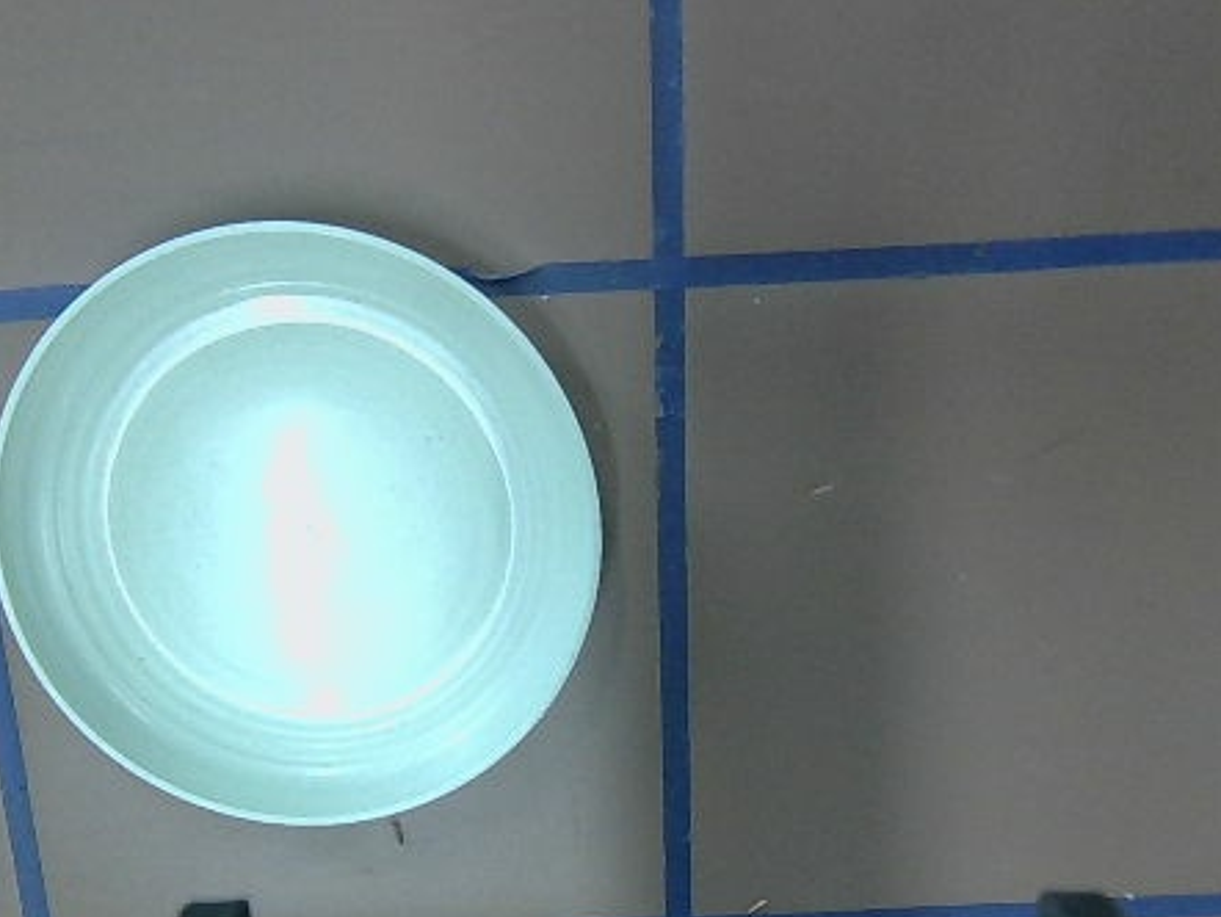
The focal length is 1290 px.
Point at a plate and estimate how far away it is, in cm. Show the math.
Pixel: (294, 517)
Opposite edges: (217, 230), (372, 820)
Apparent span = √((372 − 217)² + (820 − 230)²) = 610 px
True span ≈ 19.8 cm
Distance from the camera = focal length × true span / apparent span = 1290 × 19.8 / 610 = 41.9 cm
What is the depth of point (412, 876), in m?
0.47
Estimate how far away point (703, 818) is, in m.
0.47
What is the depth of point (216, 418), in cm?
42.2
